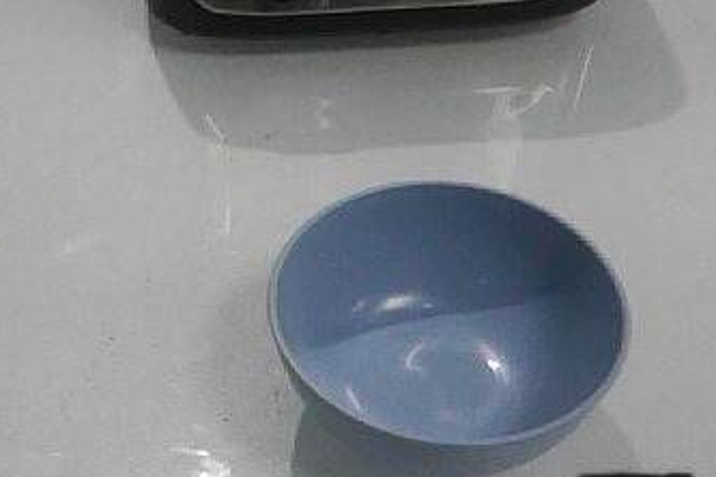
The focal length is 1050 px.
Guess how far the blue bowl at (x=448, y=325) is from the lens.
45.3cm
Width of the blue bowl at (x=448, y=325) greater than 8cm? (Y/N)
Y
